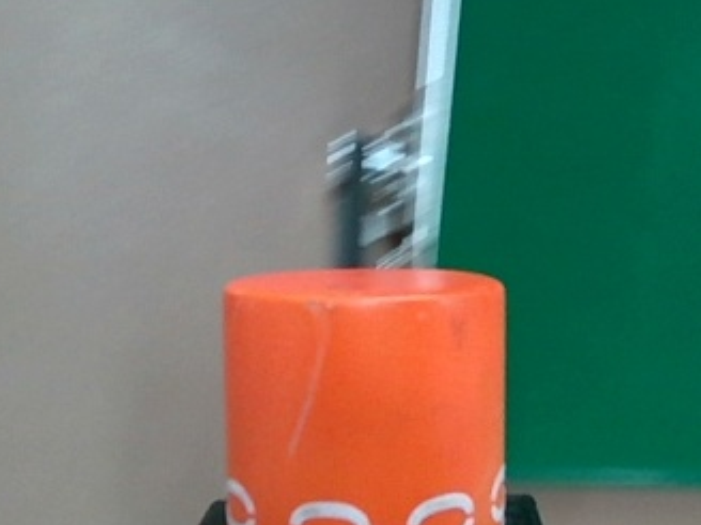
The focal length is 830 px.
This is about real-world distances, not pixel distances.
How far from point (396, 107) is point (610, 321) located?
127mm

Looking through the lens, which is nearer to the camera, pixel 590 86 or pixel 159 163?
pixel 590 86

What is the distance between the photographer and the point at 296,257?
0.34 metres

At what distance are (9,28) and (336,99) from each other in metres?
0.13

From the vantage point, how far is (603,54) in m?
0.29

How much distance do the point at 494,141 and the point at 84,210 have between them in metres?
0.16

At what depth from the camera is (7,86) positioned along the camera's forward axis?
321 mm

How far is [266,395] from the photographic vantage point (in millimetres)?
119

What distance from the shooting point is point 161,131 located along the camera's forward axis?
330 millimetres

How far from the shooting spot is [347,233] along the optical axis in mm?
296

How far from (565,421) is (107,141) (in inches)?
7.90

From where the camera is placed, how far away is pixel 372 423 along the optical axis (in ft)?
0.38

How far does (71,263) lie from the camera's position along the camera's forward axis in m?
0.32

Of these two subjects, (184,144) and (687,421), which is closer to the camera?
(687,421)

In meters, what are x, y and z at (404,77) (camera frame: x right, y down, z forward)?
(0.023, -0.078, 0.348)

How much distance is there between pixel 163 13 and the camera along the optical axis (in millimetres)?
332

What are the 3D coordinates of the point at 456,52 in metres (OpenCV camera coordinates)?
(0.036, -0.072, 0.279)

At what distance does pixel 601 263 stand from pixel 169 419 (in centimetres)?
17.3

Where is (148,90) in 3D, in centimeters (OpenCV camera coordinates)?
(-7.9, -6.8, 33.0)

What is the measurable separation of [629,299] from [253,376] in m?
0.20

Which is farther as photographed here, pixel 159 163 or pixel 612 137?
pixel 159 163

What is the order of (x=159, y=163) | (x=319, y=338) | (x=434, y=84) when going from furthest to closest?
(x=159, y=163), (x=434, y=84), (x=319, y=338)

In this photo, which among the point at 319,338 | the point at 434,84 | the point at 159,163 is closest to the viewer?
the point at 319,338
